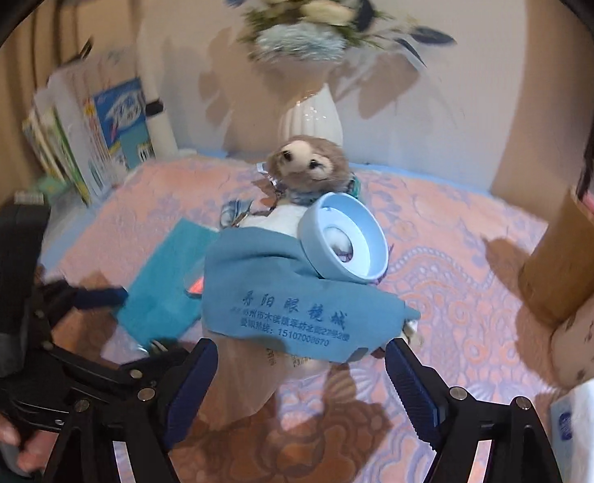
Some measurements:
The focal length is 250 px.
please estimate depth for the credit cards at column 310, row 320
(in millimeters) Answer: I can't spot any credit cards.
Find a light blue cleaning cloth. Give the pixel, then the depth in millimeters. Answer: column 297, row 303, 131 millimeters
